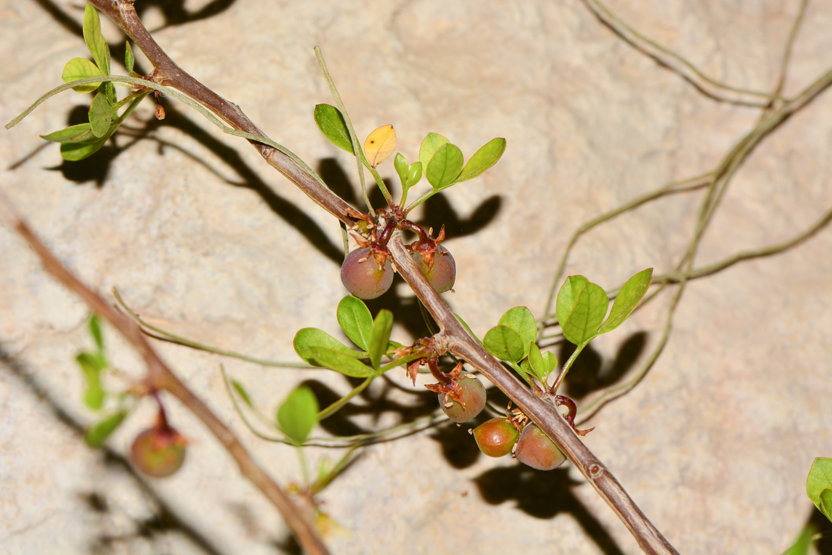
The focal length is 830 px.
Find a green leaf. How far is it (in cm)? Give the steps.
Position in the image: (318, 341)
Edge pixels: (293, 340), (366, 355)
Apparent span = √((366 − 293)² + (355 − 340)²) = 75 px
True span ≈ 1.3 cm
Distance from the camera = focal length × true span / apparent span = 830 × 1.3 / 75 = 14.4 cm
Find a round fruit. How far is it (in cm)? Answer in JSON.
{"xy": [158, 451], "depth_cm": 11.9}
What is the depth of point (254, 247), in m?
0.183
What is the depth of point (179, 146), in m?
0.186
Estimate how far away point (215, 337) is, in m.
0.179
